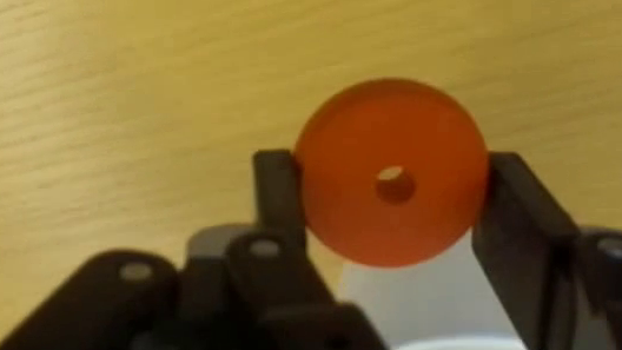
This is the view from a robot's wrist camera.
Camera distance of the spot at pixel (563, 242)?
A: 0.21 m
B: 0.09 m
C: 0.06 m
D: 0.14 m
D: 0.14 m

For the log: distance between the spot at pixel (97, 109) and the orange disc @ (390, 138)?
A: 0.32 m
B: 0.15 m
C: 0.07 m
B: 0.15 m

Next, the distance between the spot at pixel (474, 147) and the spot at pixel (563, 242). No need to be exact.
0.04 m

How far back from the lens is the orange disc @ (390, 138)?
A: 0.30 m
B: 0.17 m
B: 0.17 m

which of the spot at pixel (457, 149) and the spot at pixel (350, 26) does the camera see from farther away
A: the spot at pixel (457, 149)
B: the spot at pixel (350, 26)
B: the spot at pixel (350, 26)

